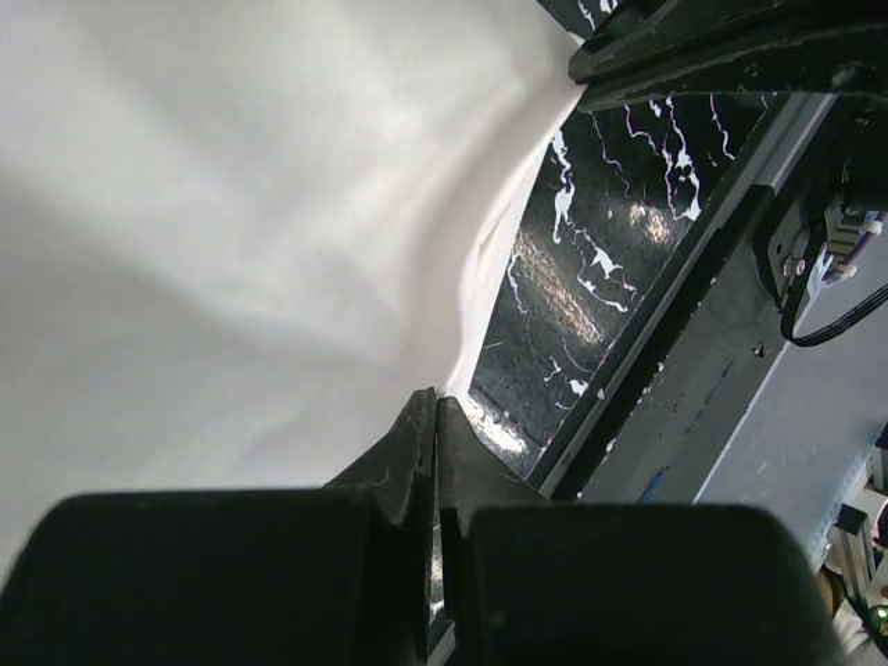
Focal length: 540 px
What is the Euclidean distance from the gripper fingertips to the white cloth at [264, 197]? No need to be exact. 7 centimetres
